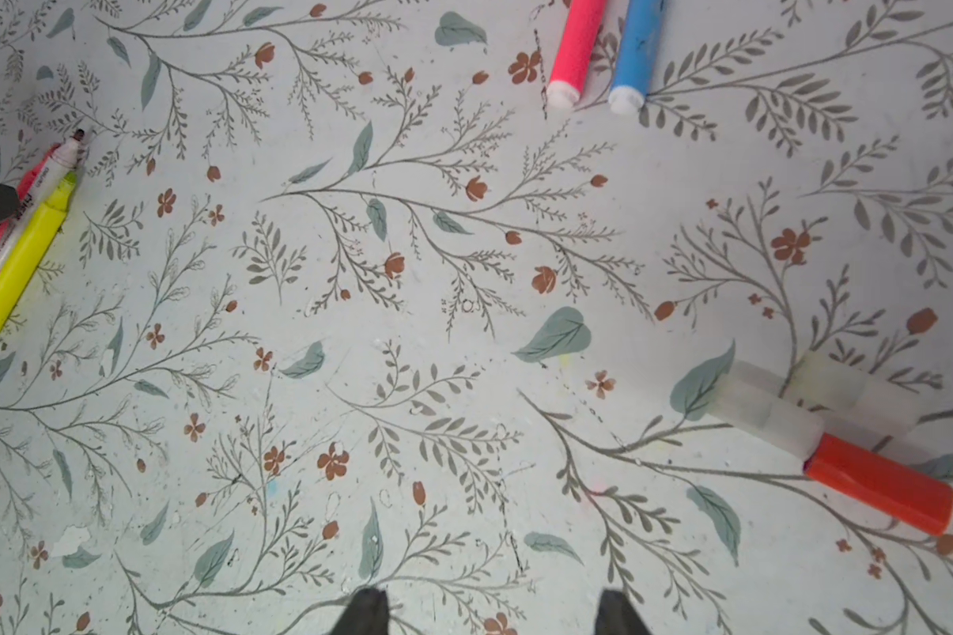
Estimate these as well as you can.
Suppose the picture were reflected as in a mirror. Where would the red cap at pixel (846,466) sit relative to the gripper, left or right?
(A) right (B) left
Answer: (B)
Would the centre of the photo get closer to the red cap at pixel (846,466) if the red cap at pixel (846,466) were nudged slightly leftward?
(A) yes (B) no
Answer: (A)
